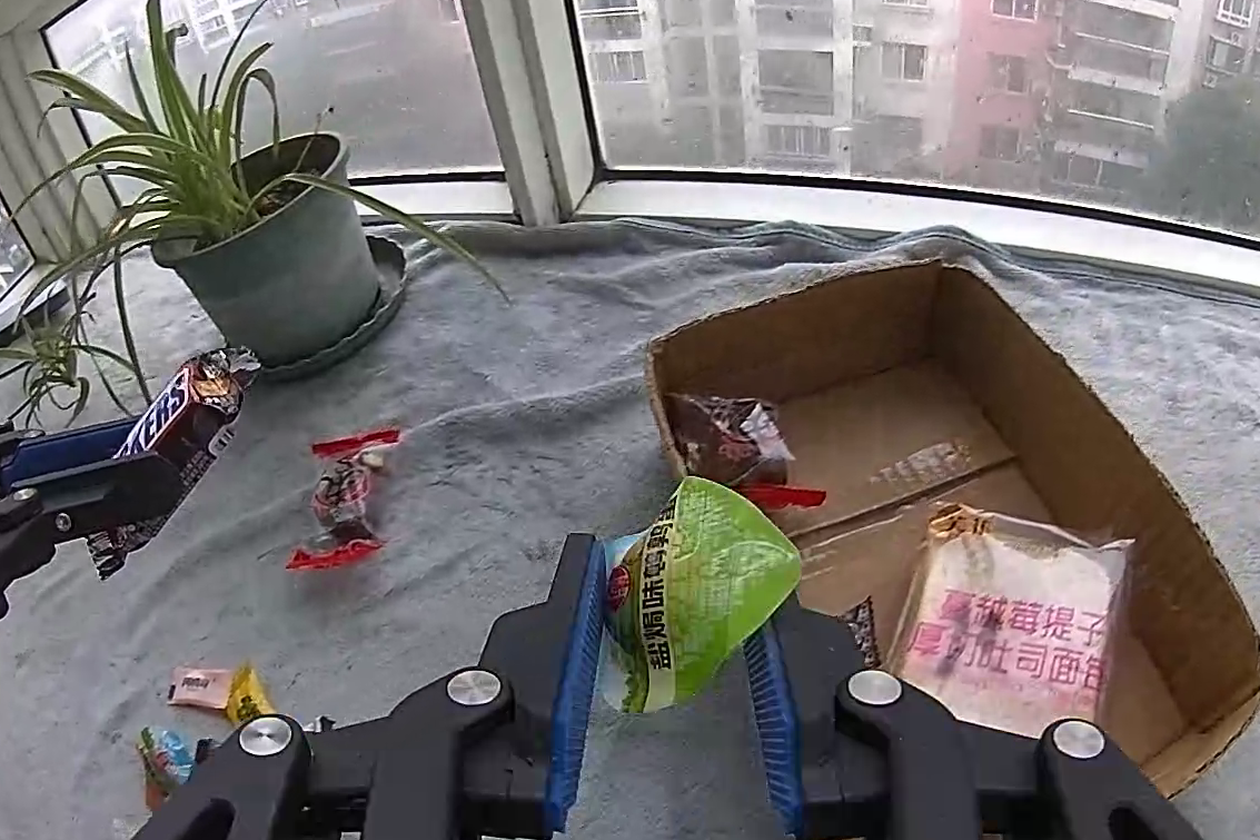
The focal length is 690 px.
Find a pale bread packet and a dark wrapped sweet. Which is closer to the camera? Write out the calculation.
Pale bread packet: at (1006, 626), depth ≈ 20.4 cm
Dark wrapped sweet: at (725, 440), depth ≈ 28.6 cm
Compare the depths: 20.4 < 28.6
Answer: pale bread packet
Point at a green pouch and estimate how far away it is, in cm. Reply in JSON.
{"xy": [692, 580], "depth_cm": 9.7}
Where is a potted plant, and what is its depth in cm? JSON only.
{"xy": [269, 260], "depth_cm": 35.0}
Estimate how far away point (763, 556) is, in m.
0.097
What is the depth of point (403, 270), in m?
0.463
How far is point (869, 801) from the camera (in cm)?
6.3
